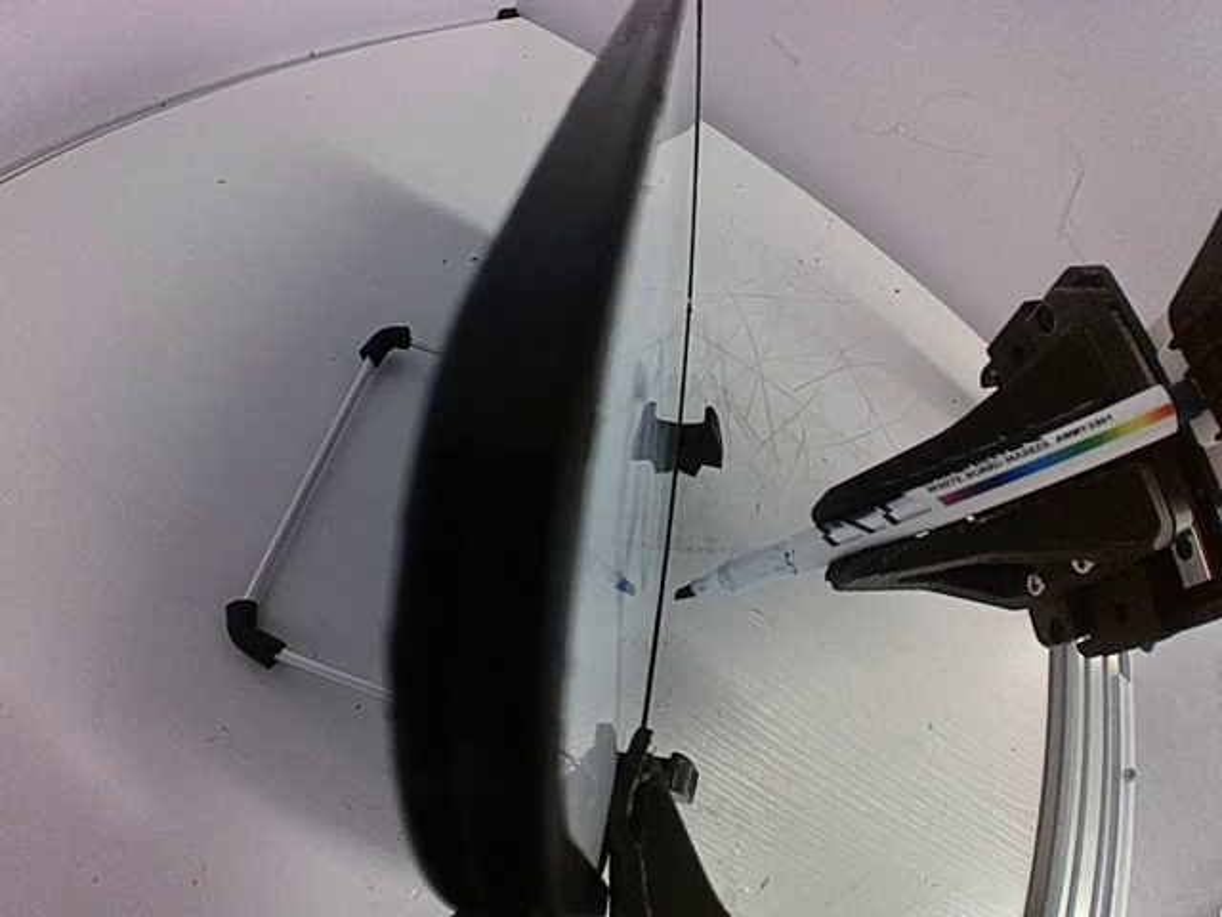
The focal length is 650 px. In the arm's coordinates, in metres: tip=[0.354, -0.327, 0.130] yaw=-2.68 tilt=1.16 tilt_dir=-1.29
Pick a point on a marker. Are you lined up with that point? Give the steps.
Marker: at (1142, 419)
Going straight down, the gripper lands at: (450, 830)
Offset right in the image ≈ 0.098 m
Offset up in the image ≈ 0.051 m
Image right, in the arm's axes = (cos(yaw), sin(yaw)) = (cos(-2.68), sin(-2.68)) = (-0.895, -0.445)
Image up, in the arm's axes = (-sin(yaw), cos(yaw)) = (0.445, -0.895)
Move = offset right × image right + offset up × image up = 0.098 × (-0.895, -0.445) + 0.051 × (0.445, -0.895) = (-0.065, -0.089) m
Goal = tip + move = (0.354, -0.327) + (-0.065, -0.089) = (0.289, -0.416) m
Length of the move = √((-0.065)² + (-0.089)²) = 0.110 m
Lined up (within 0.02 m)? 0.110 ≥ 0.02, so no
